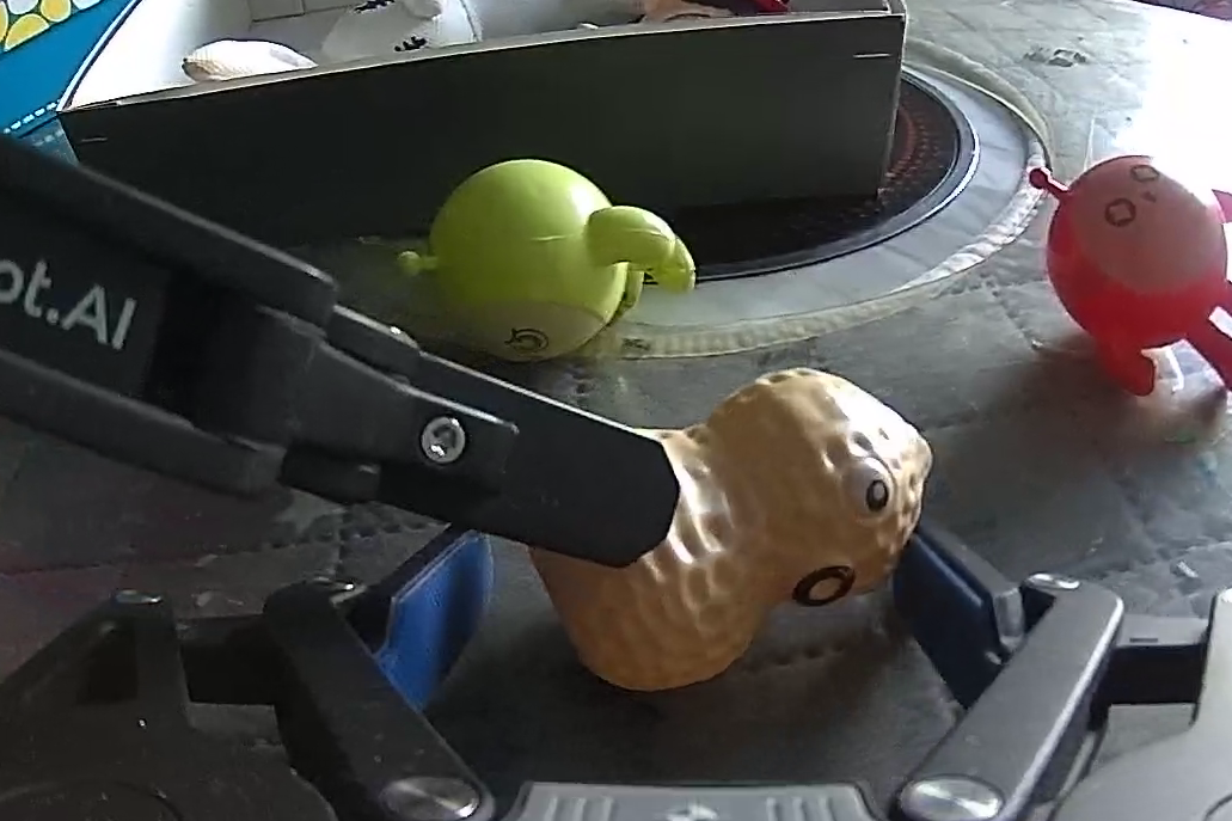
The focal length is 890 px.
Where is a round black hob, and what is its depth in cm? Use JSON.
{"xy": [932, 169], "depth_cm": 31.8}
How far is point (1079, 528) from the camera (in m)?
0.174
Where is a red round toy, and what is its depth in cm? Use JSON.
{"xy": [1147, 252], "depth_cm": 18.8}
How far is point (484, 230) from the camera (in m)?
0.200
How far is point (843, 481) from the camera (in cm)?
12.1
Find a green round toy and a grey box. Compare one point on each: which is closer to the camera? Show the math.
Green round toy: at (538, 264), depth ~ 19.7 cm
Grey box: at (514, 121), depth ~ 26.1 cm
Comparison: 19.7 < 26.1
Closer to the camera: green round toy
